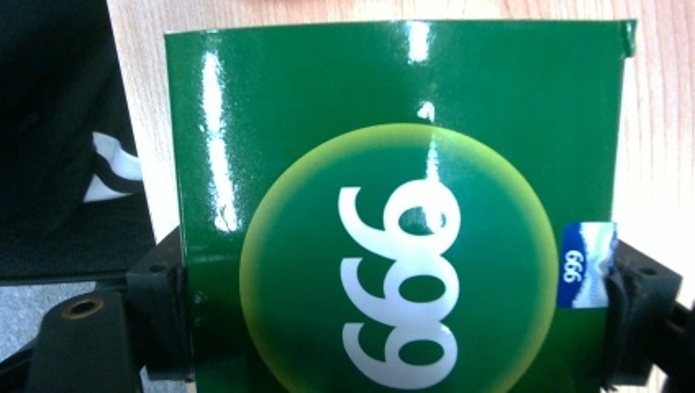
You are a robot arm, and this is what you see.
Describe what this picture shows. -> A shiny green box with a lighter-edged circle and large white digits printed sideways sits between dark gripper fingers over a pale wooden surface, with black fabric at the left.
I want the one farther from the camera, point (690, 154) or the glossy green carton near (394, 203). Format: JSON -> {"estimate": "point (690, 154)"}
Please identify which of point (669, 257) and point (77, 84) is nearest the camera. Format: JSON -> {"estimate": "point (669, 257)"}
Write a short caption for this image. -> Green box between black gripper jaws
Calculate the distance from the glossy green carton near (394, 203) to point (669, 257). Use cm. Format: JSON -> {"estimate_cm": 14.9}
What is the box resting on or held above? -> A light wood-grain surface
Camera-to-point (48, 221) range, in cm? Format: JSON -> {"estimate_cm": 24.1}
